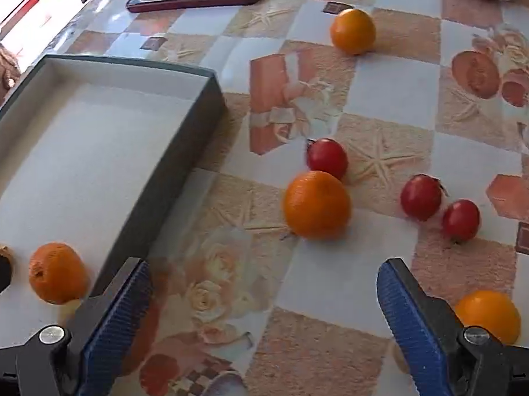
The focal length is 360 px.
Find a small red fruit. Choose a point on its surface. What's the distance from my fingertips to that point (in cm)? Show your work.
Where the fingertips would meet: at (267, 265), depth: about 12.9 cm
Small red fruit: at (327, 159), depth: about 19.5 cm
Forward = object depth - fingertip depth = 19.5 - 12.9 = 6.6 cm
Right of the fingertips: about 3.4 cm
Down from the fingertips: about -4.1 cm
Total distance = sqrt(forward^2 + right^2 + down^2) = sqrt(6.6^2 + 3.4^2 + (-4.1)^2) = 8.5 cm
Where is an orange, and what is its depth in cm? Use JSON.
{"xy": [488, 315], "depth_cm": 12.5}
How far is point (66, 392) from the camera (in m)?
0.06
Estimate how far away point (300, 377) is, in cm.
15.2
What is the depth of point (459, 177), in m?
0.19
